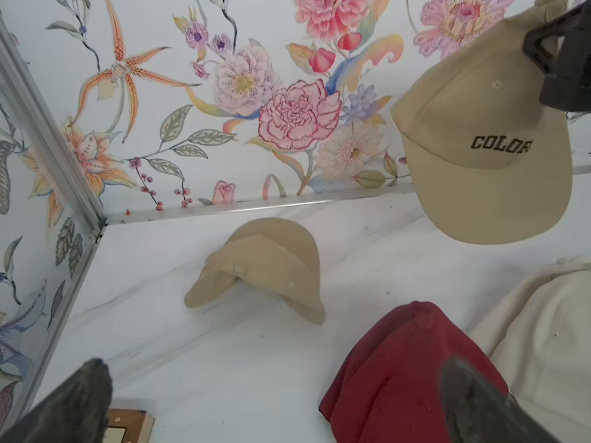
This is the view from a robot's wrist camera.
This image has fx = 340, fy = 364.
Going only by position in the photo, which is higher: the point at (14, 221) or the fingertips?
the point at (14, 221)

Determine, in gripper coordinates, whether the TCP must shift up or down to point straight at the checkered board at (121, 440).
down

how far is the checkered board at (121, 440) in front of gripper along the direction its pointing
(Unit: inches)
6.0 inches

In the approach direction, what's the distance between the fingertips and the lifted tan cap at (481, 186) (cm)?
23.9 centimetres

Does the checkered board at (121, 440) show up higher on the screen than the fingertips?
no

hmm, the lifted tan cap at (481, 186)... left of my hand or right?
right

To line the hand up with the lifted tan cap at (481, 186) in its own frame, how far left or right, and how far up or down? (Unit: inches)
8.1 inches to the right; 2.5 inches down

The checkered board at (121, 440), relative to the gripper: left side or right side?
left

